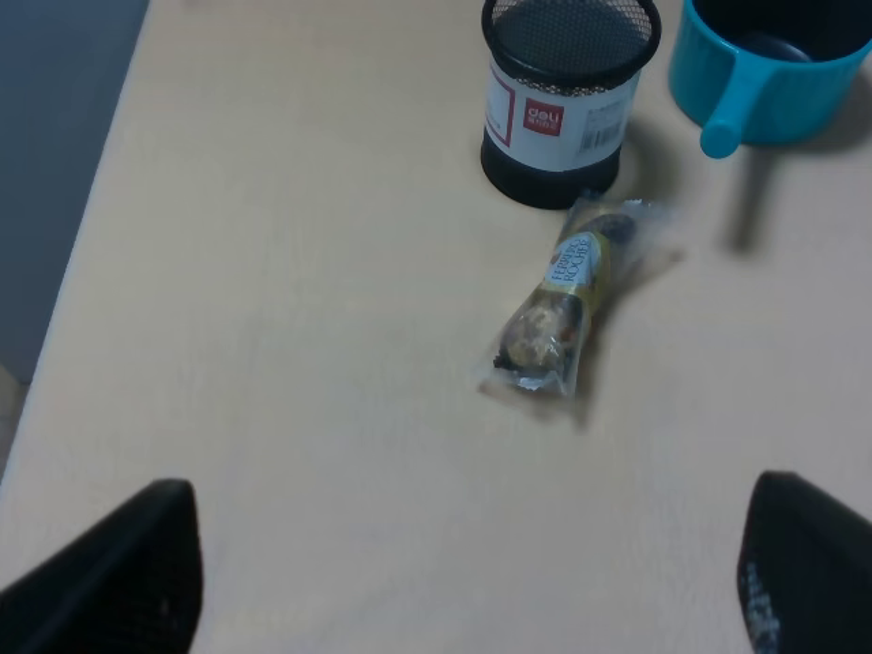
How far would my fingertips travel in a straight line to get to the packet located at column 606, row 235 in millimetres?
316
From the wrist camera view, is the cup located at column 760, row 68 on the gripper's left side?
No
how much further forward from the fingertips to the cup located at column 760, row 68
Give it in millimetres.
346
